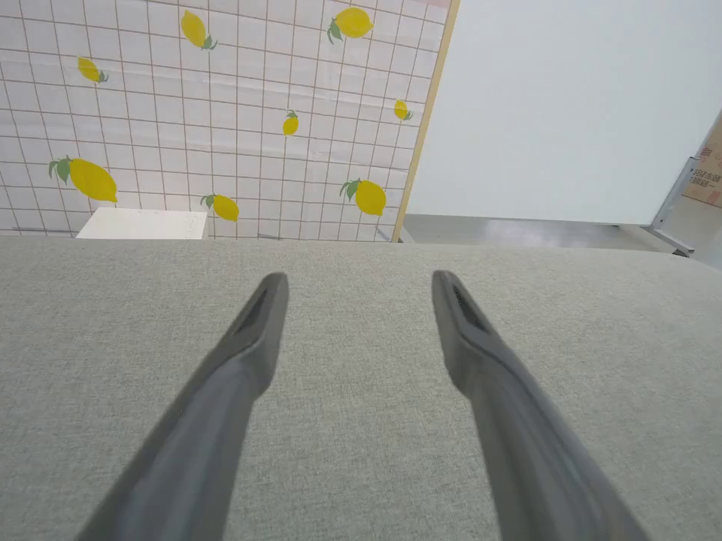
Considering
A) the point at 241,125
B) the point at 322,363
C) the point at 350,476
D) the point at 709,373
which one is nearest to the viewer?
the point at 350,476

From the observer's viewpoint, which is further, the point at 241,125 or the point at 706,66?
the point at 706,66

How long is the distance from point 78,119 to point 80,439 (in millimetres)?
709

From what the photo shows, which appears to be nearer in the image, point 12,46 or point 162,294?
point 162,294

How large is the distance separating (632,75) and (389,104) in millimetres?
809

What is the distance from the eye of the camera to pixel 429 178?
108.4 cm

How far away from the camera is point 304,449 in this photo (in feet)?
0.608

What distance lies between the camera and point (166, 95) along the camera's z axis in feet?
2.151

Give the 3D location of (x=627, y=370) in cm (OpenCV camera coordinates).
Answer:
(19.7, 7.4, 28.0)

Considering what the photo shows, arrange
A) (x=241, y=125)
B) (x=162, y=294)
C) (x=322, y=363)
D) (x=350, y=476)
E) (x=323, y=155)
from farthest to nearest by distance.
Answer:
1. (x=323, y=155)
2. (x=241, y=125)
3. (x=162, y=294)
4. (x=322, y=363)
5. (x=350, y=476)

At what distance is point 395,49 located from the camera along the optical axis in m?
0.710

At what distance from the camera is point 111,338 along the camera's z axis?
0.727 feet

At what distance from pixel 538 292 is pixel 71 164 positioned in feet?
2.744

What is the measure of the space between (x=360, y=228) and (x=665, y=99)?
104.9 centimetres

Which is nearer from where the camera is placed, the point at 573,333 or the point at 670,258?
the point at 573,333

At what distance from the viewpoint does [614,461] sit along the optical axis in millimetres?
213

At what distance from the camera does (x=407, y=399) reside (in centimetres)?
22.3

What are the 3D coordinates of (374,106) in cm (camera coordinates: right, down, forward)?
(2.8, -34.5, 76.2)

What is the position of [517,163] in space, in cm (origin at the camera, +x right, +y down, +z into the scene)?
(47.4, -32.7, 113.0)

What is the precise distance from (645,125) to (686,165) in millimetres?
297

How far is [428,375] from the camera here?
241 mm

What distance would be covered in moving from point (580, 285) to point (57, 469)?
1.404ft

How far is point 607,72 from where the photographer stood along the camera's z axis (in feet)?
3.380
